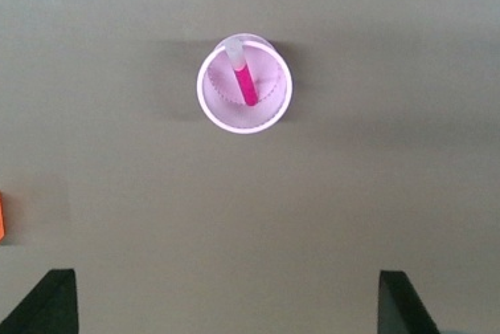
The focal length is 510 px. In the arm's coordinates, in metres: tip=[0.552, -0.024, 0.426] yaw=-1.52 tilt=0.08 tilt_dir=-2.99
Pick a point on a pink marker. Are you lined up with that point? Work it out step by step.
Pink marker: pixel (245, 77)
Where the gripper would land: (248, 102)
Offset right in the picture ~ -0.001 m
Offset up in the picture ~ 0.033 m
Picture right, in the arm's axes = (cos(yaw), sin(yaw)) = (cos(-1.52), sin(-1.52)) = (0.051, -0.999)
Picture up, in the arm's axes = (-sin(yaw), cos(yaw)) = (0.999, 0.051)
Move = offset right * picture right + offset up * picture up = -0.001 * (0.051, -0.999) + 0.033 * (0.999, 0.051) = (0.033, 0.003) m
New position = tip + move = (0.552, -0.024) + (0.033, 0.003) = (0.585, -0.021) m
Distance to move = sqrt(0.033**2 + 0.003**2) = 0.033 m
Lined up (within 0.02 m)? 0.033 >= 0.02, so no
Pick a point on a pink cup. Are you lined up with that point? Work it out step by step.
Pink cup: pixel (209, 100)
Where the gripper would land: (248, 102)
Offset right in the picture ~ -0.037 m
Offset up in the picture ~ 0.011 m
Picture right, in the arm's axes = (cos(yaw), sin(yaw)) = (cos(-1.52), sin(-1.52)) = (0.051, -0.999)
Picture up, in the arm's axes = (-sin(yaw), cos(yaw)) = (0.999, 0.051)
Move = offset right * picture right + offset up * picture up = -0.037 * (0.051, -0.999) + 0.011 * (0.999, 0.051) = (0.009, 0.038) m
New position = tip + move = (0.552, -0.024) + (0.009, 0.038) = (0.561, 0.014) m
Distance to move = sqrt(0.009**2 + 0.038**2) = 0.039 m
Lined up (within 0.02 m)? 0.039 >= 0.02, so no
